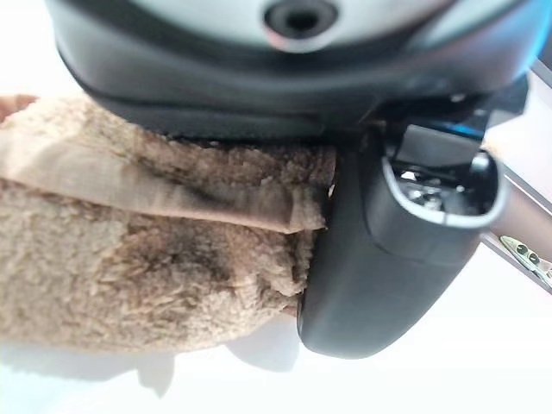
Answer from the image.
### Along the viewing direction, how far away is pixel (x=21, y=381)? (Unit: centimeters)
That's 8.2 cm.

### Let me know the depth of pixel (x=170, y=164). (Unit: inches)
The depth is 3.0 in.

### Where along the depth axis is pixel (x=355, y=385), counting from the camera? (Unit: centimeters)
That's 13.8 cm.

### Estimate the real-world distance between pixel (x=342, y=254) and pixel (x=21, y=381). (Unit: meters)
Close to 0.110 m.

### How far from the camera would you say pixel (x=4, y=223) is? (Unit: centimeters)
Somewhere near 7.9 cm.

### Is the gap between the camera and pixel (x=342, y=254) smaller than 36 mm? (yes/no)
no

